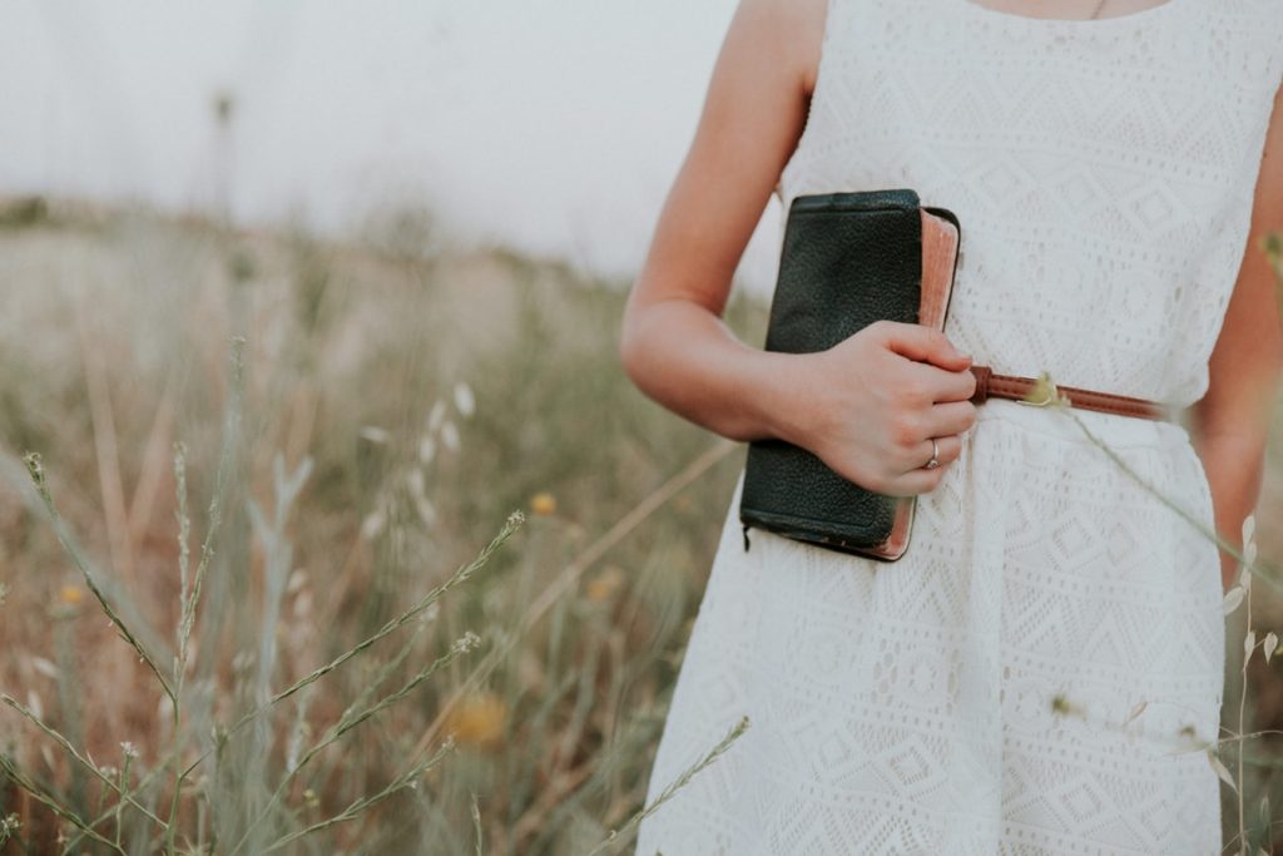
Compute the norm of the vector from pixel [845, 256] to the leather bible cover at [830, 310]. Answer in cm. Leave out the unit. 3.5
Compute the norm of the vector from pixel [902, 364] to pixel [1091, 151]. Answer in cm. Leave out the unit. 18.4
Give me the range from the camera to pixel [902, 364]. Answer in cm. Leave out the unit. 99.4
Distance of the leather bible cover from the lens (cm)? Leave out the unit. 105.8
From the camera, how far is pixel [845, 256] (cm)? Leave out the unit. 104.1
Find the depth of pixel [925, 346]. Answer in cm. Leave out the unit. 99.7
